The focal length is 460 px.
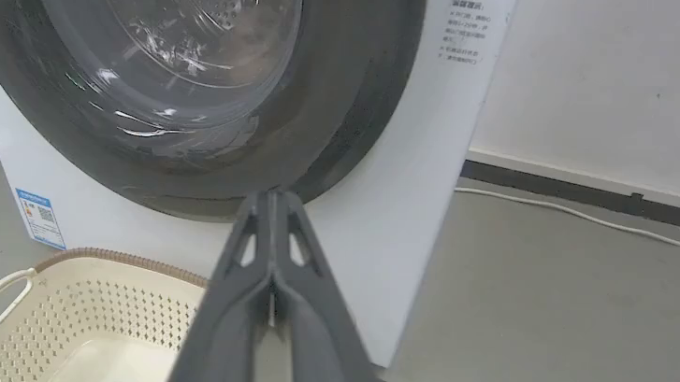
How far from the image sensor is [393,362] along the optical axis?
26.74 inches

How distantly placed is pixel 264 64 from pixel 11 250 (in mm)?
611

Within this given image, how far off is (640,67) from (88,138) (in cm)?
90.1

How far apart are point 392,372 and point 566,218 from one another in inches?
21.37

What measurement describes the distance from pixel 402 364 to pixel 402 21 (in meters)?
0.51

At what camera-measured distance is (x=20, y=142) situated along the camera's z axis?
1.882 feet

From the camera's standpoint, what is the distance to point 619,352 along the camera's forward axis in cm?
75.0

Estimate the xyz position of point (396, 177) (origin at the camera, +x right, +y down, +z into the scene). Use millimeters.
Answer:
(52, -13, 454)

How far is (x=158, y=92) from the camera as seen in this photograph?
0.51 m

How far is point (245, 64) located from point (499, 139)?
68.5cm

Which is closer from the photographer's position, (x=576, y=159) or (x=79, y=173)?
(x=79, y=173)

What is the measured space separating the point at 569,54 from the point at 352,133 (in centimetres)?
66.7

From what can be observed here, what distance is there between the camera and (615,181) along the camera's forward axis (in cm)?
99.3

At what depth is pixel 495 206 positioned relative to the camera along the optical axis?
1006 millimetres

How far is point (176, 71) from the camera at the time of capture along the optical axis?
1.640ft

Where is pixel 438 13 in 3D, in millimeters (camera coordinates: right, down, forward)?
(73, -135, 361)

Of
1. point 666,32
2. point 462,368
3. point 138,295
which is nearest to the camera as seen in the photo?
point 138,295

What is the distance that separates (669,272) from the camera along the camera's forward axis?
2.979ft

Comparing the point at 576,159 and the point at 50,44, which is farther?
the point at 576,159

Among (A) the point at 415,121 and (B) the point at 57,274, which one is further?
(B) the point at 57,274

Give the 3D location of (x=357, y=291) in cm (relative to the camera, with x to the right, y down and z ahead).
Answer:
(1.9, 12.0, 56.0)

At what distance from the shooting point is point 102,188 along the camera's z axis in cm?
57.7

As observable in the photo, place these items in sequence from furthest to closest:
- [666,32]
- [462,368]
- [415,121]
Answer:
[666,32] > [462,368] > [415,121]
